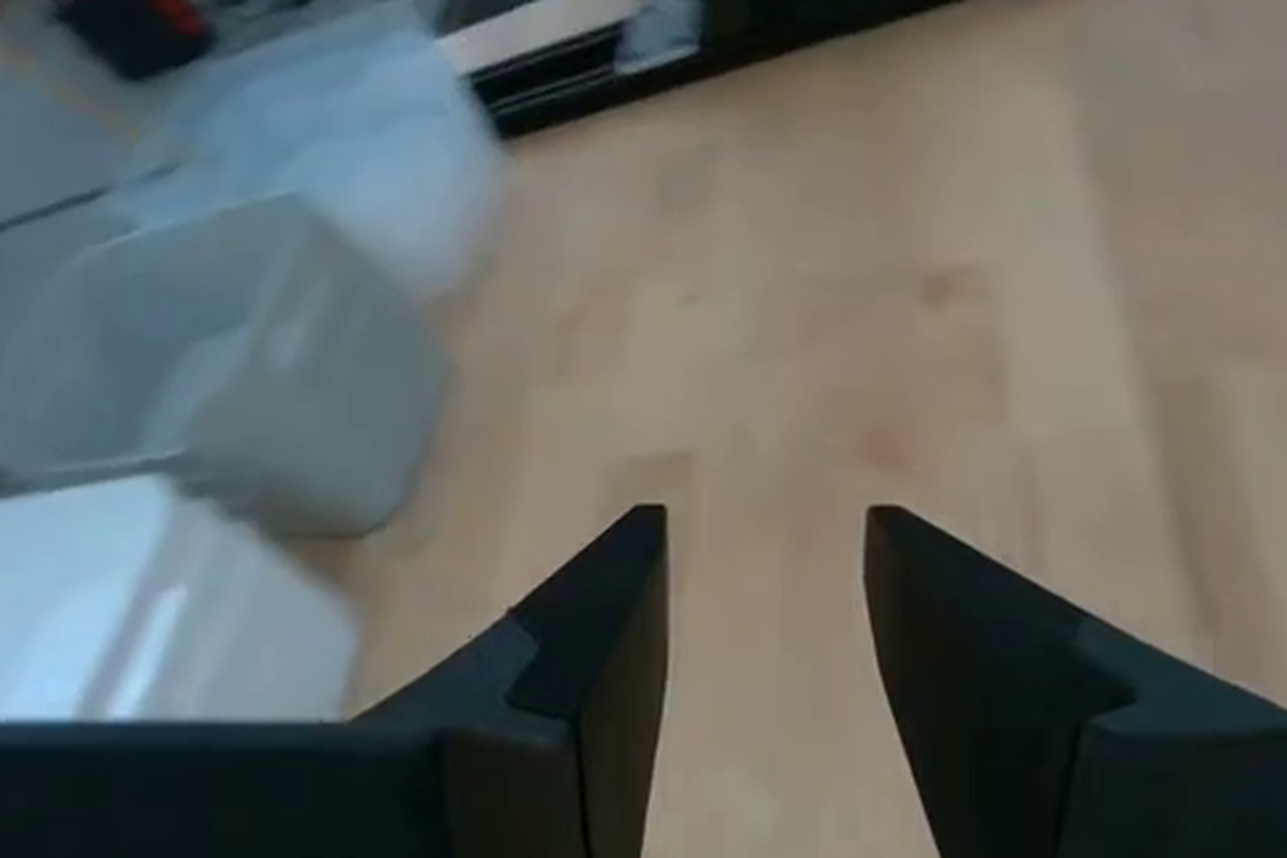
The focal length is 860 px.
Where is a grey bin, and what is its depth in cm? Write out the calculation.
Pixel: (234, 292)
Opposite edges: (31, 317), (442, 394)
Span in pixels = sqrt((442 - 31)**2 + (394 - 317)**2) = 418 px
Physical span ~ 22.9 cm
Depth = focal length * physical span / span in pixels = 860 * 22.9 / 418 = 47.1 cm
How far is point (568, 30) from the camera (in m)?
0.657
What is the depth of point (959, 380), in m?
0.364
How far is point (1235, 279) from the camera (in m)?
0.339
